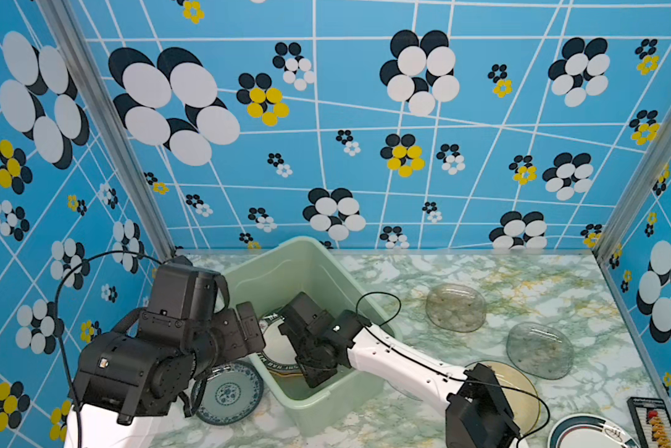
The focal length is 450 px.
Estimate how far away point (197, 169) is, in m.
1.07
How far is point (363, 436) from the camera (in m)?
0.91
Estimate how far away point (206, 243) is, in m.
1.25
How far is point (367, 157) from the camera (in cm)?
105.7
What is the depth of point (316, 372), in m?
0.87
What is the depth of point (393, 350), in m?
0.67
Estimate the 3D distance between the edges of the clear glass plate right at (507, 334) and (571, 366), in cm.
15.0
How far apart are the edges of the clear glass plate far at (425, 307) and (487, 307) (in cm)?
15.3
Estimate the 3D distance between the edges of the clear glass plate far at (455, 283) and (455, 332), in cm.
13.4
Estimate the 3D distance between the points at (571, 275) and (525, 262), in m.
0.12
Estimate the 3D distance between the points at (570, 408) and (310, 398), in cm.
55.8
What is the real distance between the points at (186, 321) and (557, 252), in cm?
108.9
